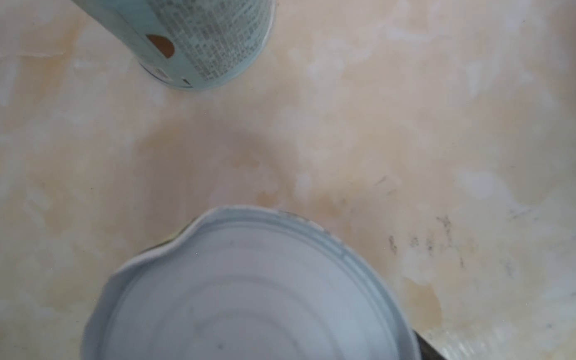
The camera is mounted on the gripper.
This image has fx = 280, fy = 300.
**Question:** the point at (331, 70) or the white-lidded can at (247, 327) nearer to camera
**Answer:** The white-lidded can at (247, 327).

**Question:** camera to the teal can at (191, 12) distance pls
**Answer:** 87 mm.

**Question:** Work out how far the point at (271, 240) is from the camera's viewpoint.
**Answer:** 61 mm.

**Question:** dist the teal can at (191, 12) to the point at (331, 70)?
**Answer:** 64 mm.

